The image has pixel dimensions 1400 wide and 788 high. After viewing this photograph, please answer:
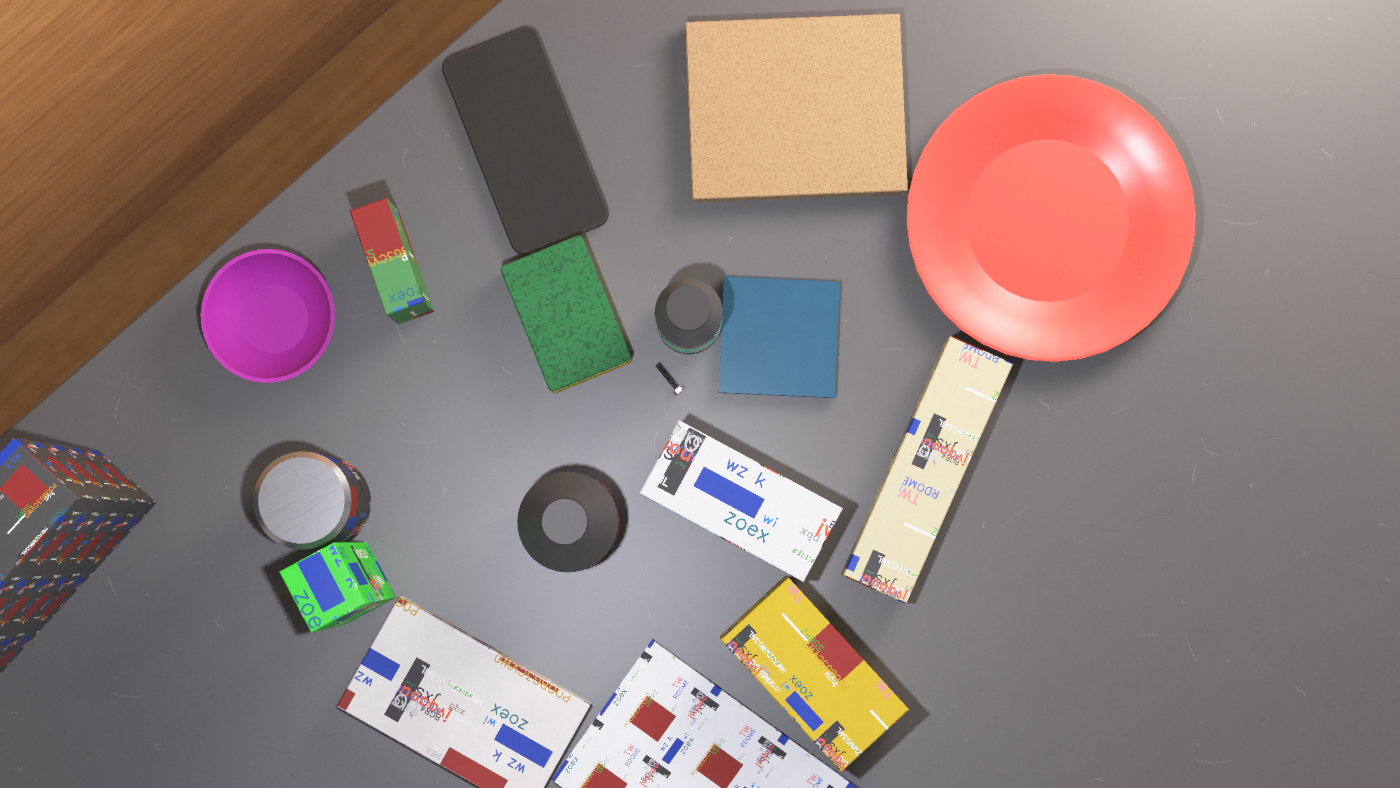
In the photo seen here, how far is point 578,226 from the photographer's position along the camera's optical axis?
1958 millimetres

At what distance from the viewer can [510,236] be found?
195.7 cm

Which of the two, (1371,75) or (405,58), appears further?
(405,58)

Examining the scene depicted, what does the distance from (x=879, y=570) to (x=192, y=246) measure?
99.4 cm

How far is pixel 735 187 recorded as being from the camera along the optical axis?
76.66 inches

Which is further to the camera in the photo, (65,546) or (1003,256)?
(1003,256)

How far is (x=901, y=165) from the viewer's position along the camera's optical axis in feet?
6.39

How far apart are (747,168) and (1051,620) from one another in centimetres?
38.9

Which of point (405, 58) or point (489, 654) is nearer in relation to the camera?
point (489, 654)

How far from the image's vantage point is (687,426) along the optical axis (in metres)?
1.89

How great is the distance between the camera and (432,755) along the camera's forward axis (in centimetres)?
191.9

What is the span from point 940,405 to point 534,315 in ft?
0.96

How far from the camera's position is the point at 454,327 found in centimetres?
196.2

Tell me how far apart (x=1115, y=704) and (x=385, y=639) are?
0.52 metres

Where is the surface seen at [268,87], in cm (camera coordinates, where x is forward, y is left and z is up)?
(256.9, 40.6, 28.8)

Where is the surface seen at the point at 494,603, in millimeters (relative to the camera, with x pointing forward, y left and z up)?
(1952, 147, -150)

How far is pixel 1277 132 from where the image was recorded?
197.1 cm

